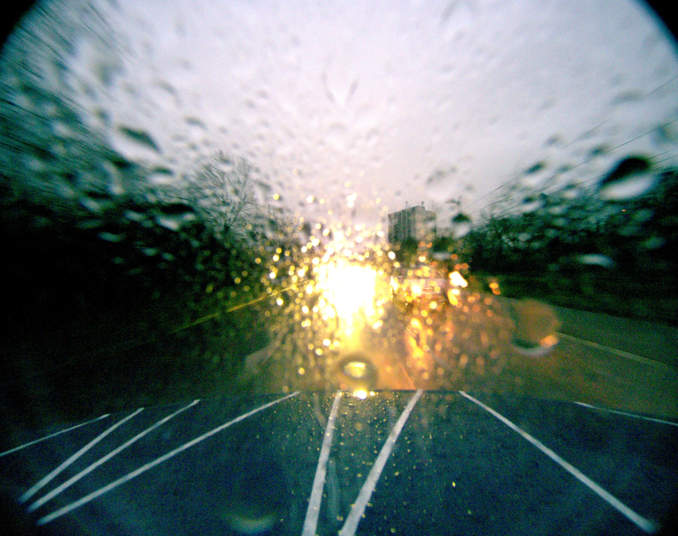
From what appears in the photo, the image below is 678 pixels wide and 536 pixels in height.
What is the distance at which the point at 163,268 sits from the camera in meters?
13.0

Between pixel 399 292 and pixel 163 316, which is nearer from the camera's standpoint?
pixel 163 316

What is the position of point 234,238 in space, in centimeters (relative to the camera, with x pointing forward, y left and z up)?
(2447, 1084, 329)

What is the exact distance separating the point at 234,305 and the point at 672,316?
38.1 ft

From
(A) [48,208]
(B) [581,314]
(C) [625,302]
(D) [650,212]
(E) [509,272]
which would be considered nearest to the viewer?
(B) [581,314]

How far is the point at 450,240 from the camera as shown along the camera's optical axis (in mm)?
42337

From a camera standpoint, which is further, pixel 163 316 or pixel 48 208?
pixel 48 208

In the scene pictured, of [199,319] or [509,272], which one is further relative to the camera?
[509,272]

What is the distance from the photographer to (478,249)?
58638 millimetres

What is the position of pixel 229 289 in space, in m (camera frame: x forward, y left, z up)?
(16.46, 7.71, -1.28)

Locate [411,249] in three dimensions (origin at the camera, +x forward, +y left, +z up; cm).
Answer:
(3092, -918, 278)

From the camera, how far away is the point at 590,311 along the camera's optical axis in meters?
7.31

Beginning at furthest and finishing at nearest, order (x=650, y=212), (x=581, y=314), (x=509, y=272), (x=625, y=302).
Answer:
(x=509, y=272) → (x=650, y=212) → (x=625, y=302) → (x=581, y=314)

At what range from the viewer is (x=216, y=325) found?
750 cm

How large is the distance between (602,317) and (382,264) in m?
45.4

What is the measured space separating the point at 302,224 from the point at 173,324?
27.0 metres

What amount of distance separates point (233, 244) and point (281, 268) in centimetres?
1652

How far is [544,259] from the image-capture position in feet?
137

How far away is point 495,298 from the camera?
1136 cm

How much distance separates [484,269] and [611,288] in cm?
4225

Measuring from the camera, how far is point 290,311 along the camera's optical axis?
9674 millimetres

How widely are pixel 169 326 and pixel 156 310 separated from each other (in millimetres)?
2859

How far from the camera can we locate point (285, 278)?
3022 cm
